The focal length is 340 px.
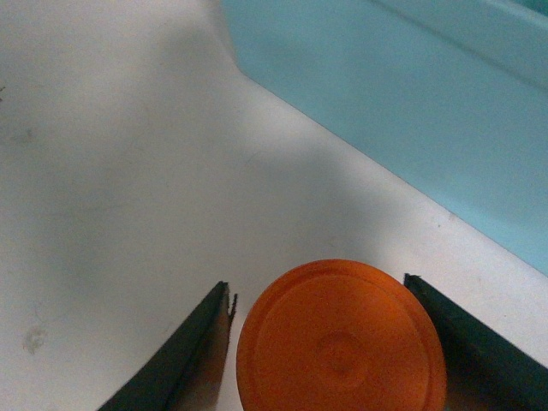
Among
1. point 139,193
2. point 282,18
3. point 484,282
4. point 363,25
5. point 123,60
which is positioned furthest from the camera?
point 123,60

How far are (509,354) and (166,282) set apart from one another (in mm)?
140

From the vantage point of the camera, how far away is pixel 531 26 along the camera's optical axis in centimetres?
8.2

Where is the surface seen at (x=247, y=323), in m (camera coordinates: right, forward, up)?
(-0.006, 0.079, -0.026)

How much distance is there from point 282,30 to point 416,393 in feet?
0.465

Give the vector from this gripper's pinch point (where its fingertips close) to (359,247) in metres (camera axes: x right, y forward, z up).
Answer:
(0.034, 0.070, 0.004)

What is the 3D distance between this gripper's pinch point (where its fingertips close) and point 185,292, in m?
0.083

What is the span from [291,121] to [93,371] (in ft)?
0.529

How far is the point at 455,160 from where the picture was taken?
0.138 meters

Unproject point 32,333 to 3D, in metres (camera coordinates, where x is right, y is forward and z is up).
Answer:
(-0.113, 0.158, -0.058)

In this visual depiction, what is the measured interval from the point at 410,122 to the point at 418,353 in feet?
0.313

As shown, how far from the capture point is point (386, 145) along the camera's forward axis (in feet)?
0.532

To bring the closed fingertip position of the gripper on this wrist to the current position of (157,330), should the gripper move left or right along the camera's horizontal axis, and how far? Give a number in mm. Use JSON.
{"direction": "left", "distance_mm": 62}

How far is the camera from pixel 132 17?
240 millimetres

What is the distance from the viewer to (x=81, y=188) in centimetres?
18.6

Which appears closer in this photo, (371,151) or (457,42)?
(457,42)

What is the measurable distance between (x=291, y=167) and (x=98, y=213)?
0.348 ft

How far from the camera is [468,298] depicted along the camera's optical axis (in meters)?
0.159

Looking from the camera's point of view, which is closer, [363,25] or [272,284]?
[272,284]

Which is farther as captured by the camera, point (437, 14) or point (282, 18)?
point (282, 18)

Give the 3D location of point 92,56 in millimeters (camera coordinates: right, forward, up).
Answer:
(-121, 225, 102)

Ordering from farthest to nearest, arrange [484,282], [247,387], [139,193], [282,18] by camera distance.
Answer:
[139,193] → [484,282] → [282,18] → [247,387]

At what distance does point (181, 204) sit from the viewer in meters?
0.182

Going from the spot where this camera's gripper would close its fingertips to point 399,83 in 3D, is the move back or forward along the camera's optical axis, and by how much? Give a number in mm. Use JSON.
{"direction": "forward", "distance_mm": 26}

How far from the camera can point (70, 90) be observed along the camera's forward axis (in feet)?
0.698

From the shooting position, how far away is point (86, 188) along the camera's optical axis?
0.186 meters

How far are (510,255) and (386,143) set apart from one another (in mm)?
84
